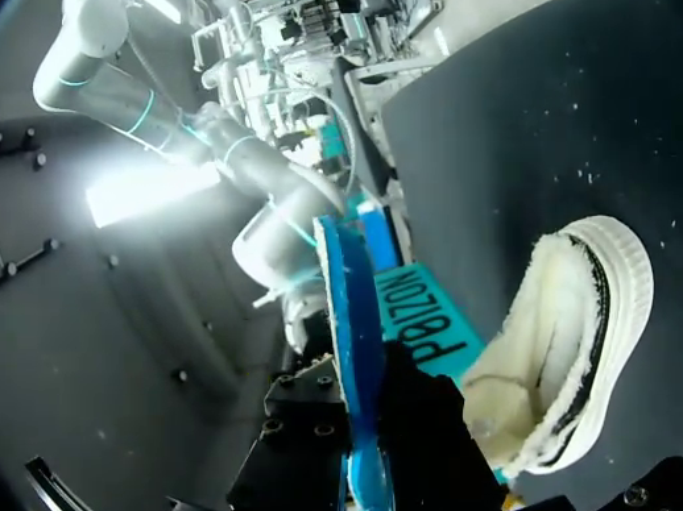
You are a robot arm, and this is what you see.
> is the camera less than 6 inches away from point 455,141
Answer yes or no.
no
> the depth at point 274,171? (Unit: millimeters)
409 millimeters
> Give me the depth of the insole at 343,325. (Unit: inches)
3.3 inches
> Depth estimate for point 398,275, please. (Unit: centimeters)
69.2 centimeters
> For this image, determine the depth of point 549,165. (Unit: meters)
0.147 meters
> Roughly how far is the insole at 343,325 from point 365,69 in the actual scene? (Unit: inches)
51.2 inches
